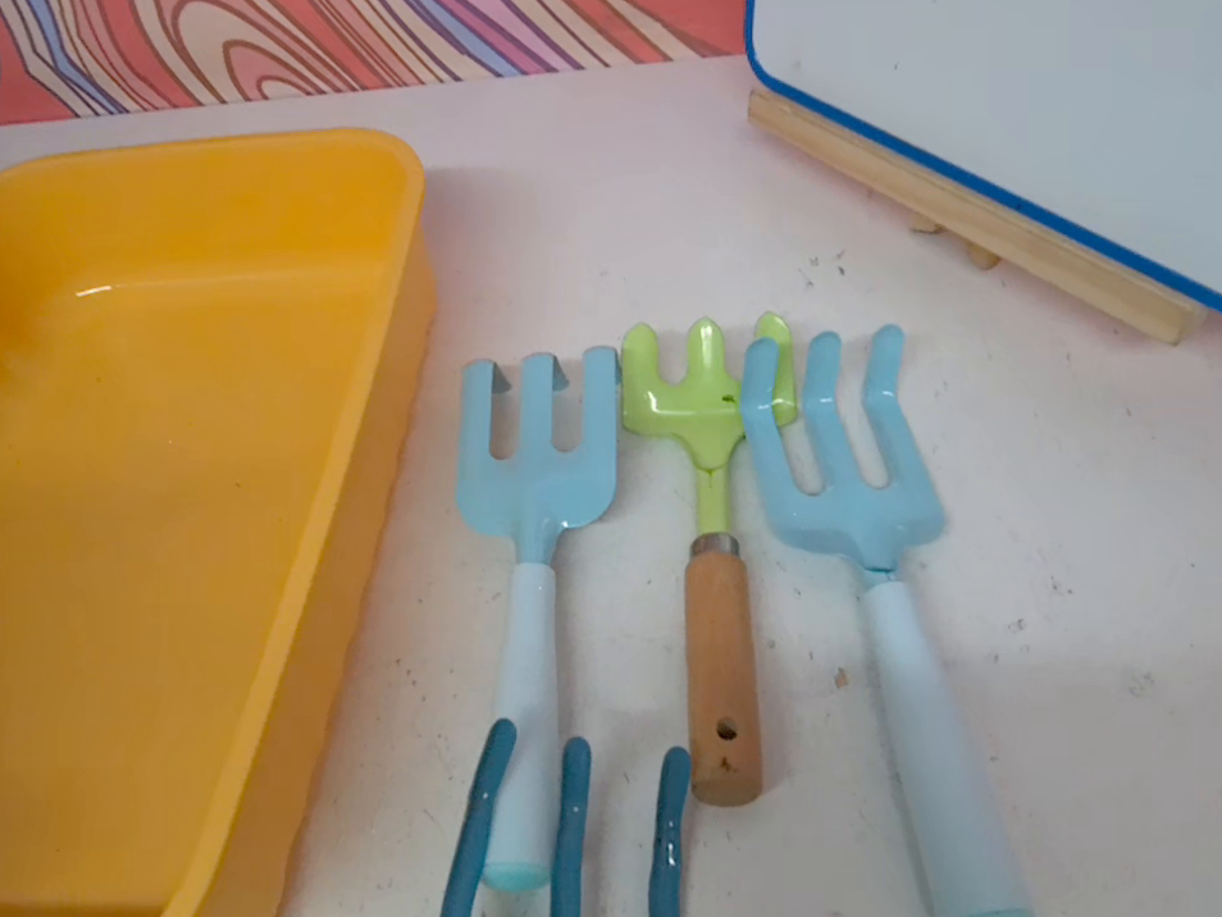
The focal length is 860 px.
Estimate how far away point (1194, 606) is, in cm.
29.6
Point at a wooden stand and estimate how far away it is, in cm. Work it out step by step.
Position in the image: (997, 236)
Endpoints: (748, 115), (1187, 334)
Span in pixels = √((1187 − 748)² + (334 − 115)²) = 491 px
True span ≈ 21.8 cm
Depth = focal length × true span / span in pixels = 860 × 21.8 / 491 = 38.2 cm
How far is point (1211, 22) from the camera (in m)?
0.27
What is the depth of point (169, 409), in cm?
41.7
